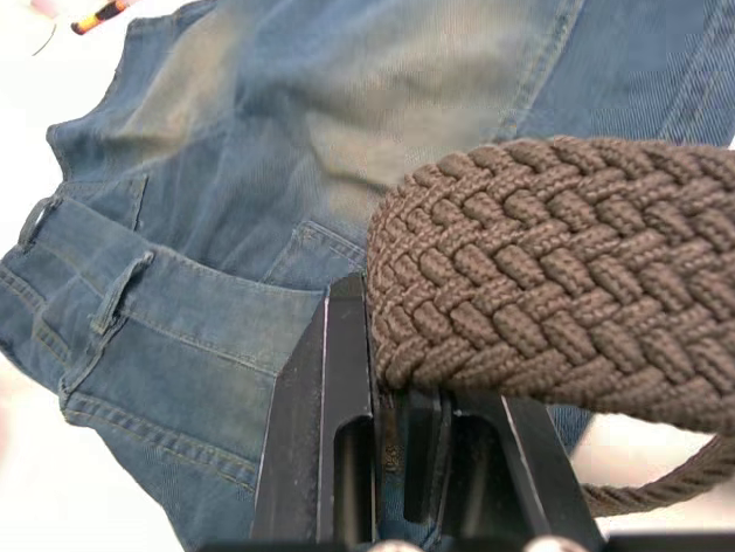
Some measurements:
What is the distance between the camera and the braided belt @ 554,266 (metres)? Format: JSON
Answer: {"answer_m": 0.060}
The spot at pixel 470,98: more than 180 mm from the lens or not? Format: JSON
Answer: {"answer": true}
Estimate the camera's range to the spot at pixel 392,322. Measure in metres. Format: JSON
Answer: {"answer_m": 0.066}
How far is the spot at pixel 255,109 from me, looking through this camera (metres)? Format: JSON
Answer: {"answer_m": 0.284}
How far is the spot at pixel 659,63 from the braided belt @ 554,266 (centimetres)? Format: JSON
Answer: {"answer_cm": 20.1}
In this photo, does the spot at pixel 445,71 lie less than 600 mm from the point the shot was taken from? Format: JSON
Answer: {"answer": true}
